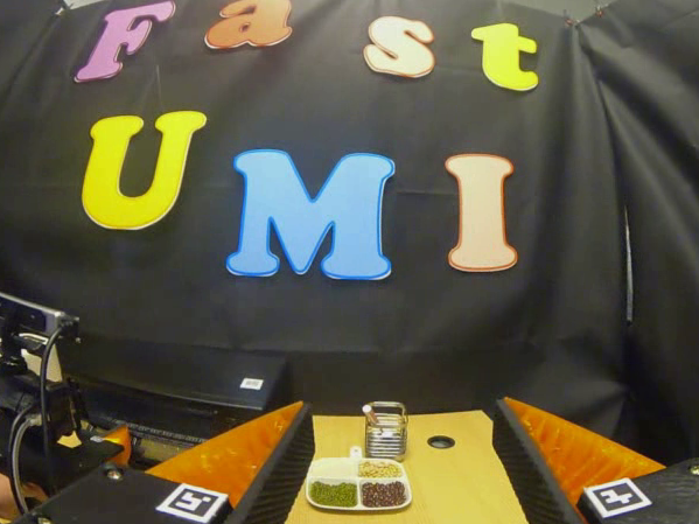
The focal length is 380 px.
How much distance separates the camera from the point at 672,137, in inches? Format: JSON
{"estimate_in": 23.9}
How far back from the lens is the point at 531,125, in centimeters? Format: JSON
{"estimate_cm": 81.5}
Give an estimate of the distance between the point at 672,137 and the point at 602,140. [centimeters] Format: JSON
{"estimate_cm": 21.8}
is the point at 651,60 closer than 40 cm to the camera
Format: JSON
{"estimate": false}
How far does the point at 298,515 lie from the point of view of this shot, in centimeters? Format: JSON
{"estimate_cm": 41.4}
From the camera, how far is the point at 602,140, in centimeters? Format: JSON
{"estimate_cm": 79.9}
